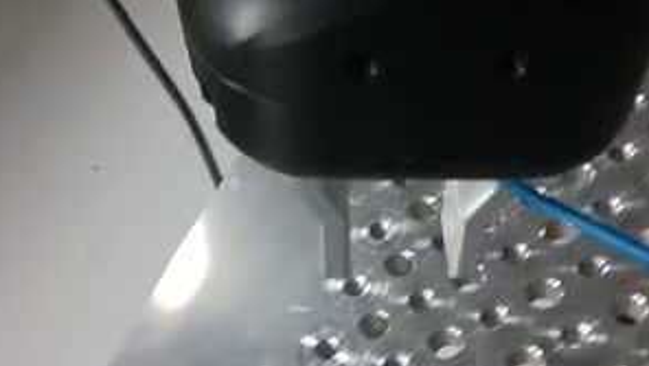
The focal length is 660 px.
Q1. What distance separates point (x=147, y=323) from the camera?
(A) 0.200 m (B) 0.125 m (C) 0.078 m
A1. (A)

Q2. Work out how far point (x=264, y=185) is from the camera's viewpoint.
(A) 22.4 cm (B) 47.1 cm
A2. (A)

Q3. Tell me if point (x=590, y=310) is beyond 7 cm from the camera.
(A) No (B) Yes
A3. (B)

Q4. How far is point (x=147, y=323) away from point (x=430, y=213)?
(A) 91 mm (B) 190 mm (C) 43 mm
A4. (A)

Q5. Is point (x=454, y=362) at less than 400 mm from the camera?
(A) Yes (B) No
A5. (A)

